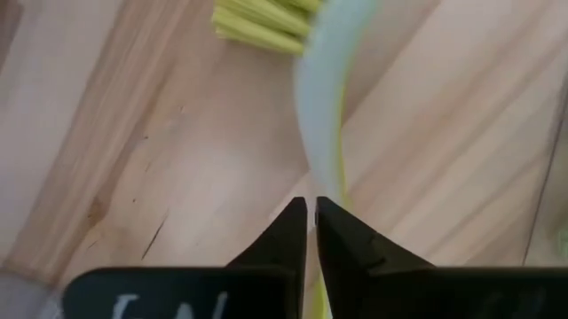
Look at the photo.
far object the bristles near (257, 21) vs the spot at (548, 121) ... The spot at (548, 121).
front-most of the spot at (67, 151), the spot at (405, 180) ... The spot at (67, 151).
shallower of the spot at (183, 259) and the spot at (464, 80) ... The spot at (464, 80).
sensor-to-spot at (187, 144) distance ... 117 mm.
